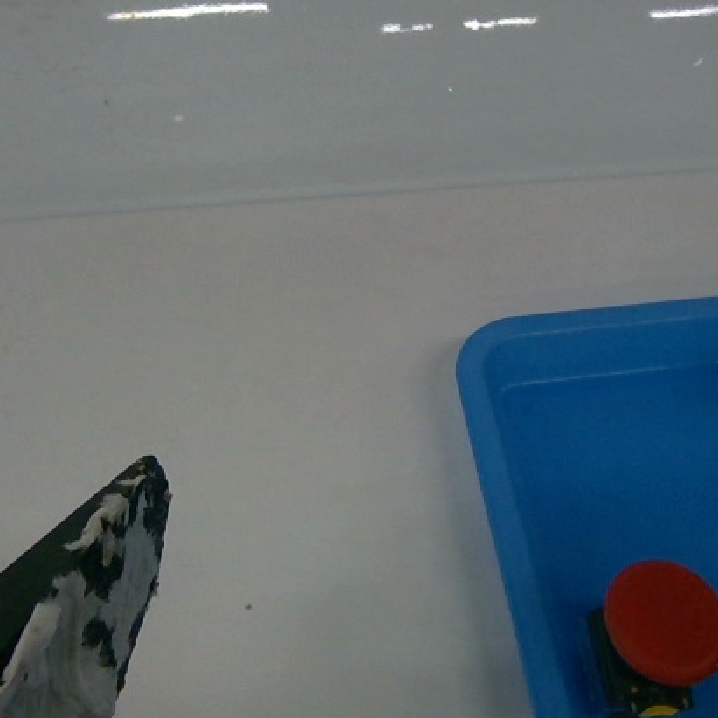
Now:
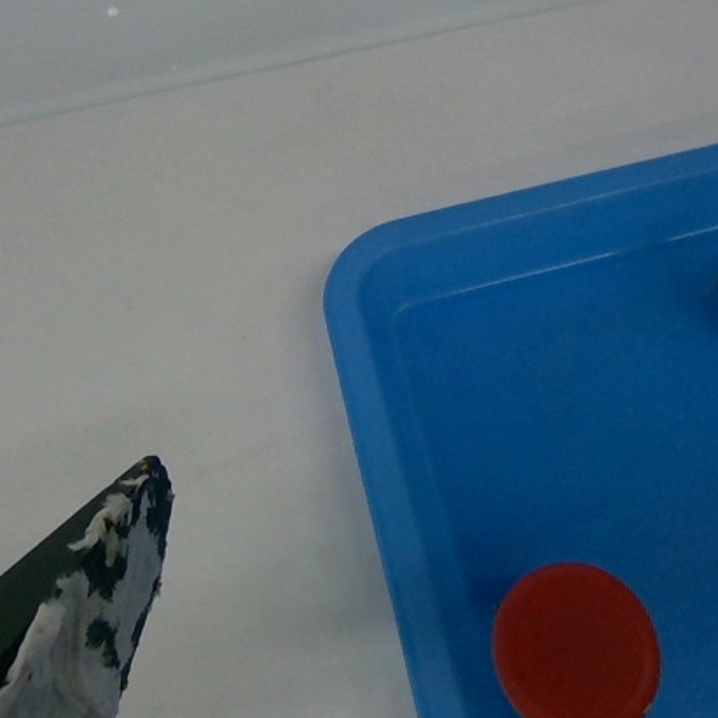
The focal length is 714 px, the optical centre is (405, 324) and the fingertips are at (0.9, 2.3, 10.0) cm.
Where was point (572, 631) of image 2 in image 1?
[666, 603]
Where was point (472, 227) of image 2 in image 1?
[574, 330]
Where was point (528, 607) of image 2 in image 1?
[634, 584]
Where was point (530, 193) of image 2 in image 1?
[619, 310]
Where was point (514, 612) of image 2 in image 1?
[621, 586]
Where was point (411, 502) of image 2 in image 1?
[524, 527]
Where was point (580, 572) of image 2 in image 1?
[669, 565]
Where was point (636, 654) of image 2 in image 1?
[712, 623]
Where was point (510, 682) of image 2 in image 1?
[620, 635]
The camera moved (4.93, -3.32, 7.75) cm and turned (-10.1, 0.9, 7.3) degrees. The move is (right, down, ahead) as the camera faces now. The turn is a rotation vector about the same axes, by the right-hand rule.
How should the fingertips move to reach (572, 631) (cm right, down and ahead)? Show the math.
In image 1: (666, 603)
Lens distortion: small
Without the rotation = (666, 603) rotated by (10.1, -0.9, -7.3) degrees = (665, 433)
Shift in y = 433 − 631 = -198 px
Pixels from centre = 433 − 324 = 109 px
Depth = (focal length × move down − pixels from centre × move ahead) ÷ shift = (714 × (-3.32) − 109 × 7.75) ÷ (-198) = (-2370.48 − 844.75) ÷ (-198) = -3215.23 ÷ (-198) = 16.2 cm
Right of the camera = (x − centre x) × depth ÷ focal length = (572 − 405) × 16.2 ÷ 714 = 3.8 cm
Down from the camera = (y − centre y) × depth ÷ focal length = (631 − 324) × 16.2 ÷ 714 = 7.0 cm
Offset = (right, down, depth) − fingertips = (3.8, 7.0, 16.2) − (0.9, 2.3, 10.0) = (2.9, 4.7, 6.2) cm
Between the fingers? no
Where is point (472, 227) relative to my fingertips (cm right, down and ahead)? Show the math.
In image 1: (574, 330)
Lens distortion: small
Without the rotation = (574, 330) rotated by (10.1, -0.9, -7.3) degrees = (556, 182)
Shift in x = 556 − 472 = 84 px
Pixels from centre = 556 − 405 = 151 px
Depth = (focal length × move right − pixels from centre × move ahead) ÷ shift = (714 × 4.93 − 151 × 7.75) ÷ 84 = (3520.02 − 1170.25) ÷ 84 = 2349.77 ÷ 84 = 28.0 cm
Right of the camera = (x − centre x) × depth ÷ focal length = (472 − 405) × 28.0 ÷ 714 = 2.6 cm
Down from the camera = (y − centre y) × depth ÷ focal length = (227 − 324) × 28.0 ÷ 714 = -3.8 cm
Offset = (right, down, depth) − fingertips = (2.6, -3.8, 28.0) − (0.9, 2.3, 10.0) = (1.7, -6.1, 18.0) cm
Between the fingers? no
